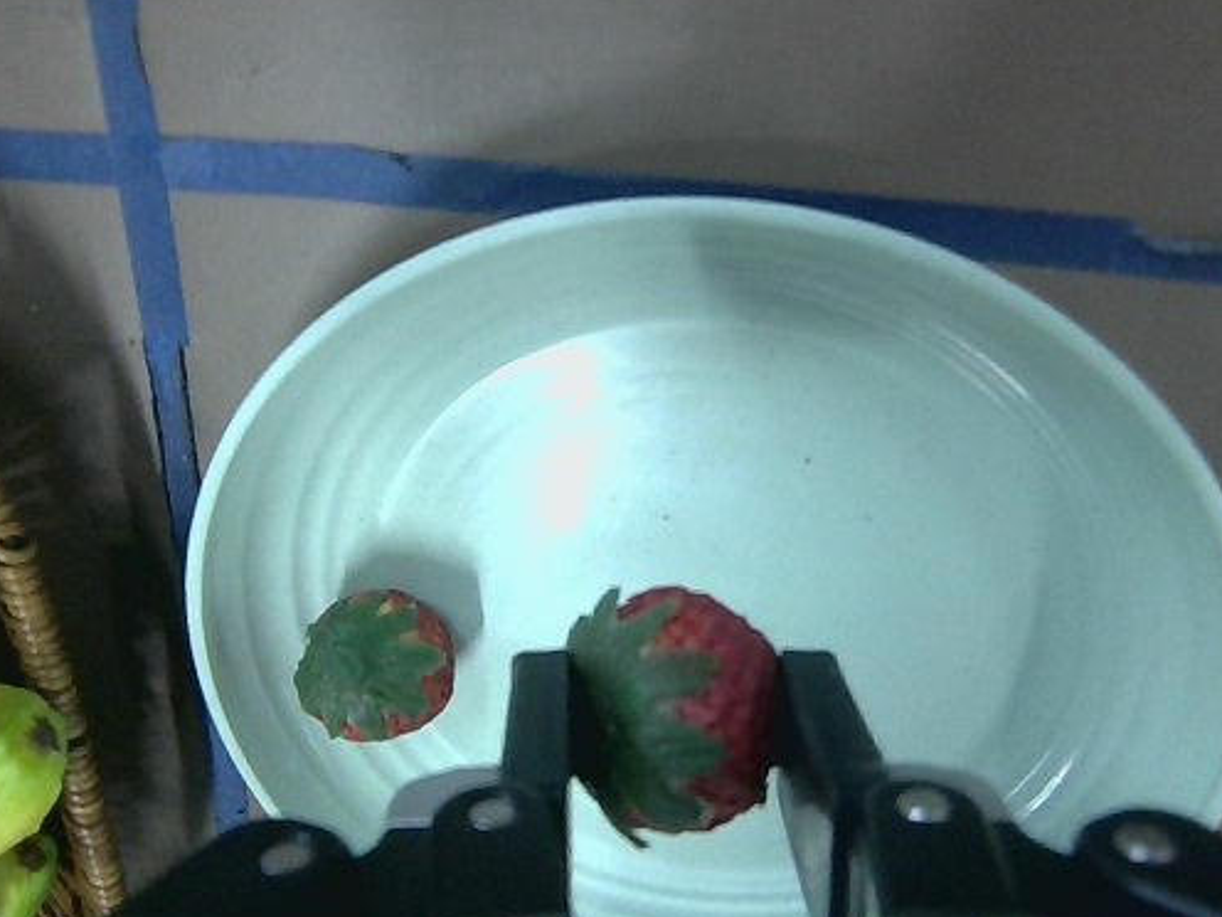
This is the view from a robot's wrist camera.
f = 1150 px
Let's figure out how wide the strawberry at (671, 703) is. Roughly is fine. ~2 cm
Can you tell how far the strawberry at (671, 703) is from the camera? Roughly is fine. ~14 cm
